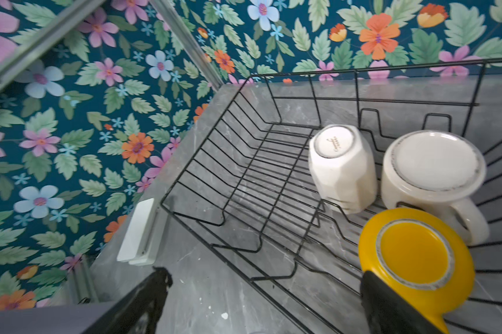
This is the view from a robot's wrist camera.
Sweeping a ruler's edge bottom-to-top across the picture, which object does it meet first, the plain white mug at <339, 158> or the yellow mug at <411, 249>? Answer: the yellow mug
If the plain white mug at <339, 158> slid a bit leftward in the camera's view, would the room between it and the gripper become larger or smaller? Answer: smaller
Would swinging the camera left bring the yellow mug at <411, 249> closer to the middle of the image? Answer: no
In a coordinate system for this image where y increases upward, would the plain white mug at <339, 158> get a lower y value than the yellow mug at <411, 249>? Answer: no
